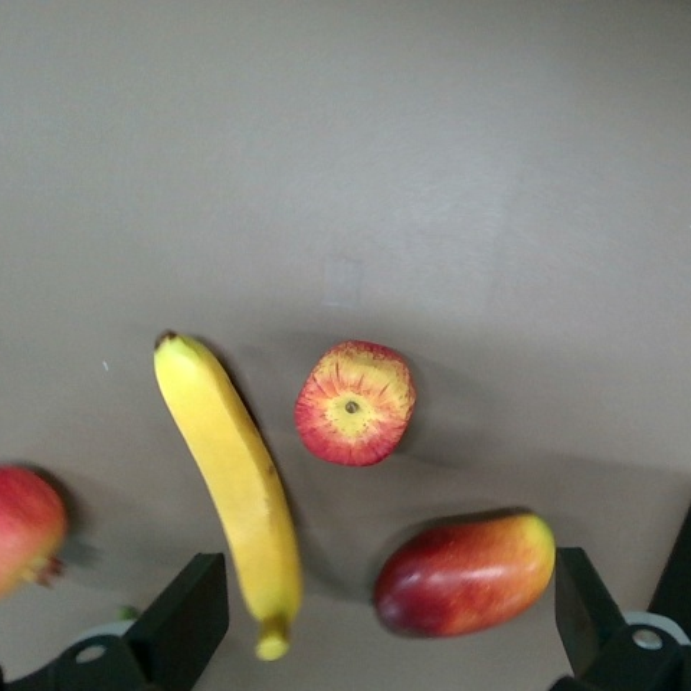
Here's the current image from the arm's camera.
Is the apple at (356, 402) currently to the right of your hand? no
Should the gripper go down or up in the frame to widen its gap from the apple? down
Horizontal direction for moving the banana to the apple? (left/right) right
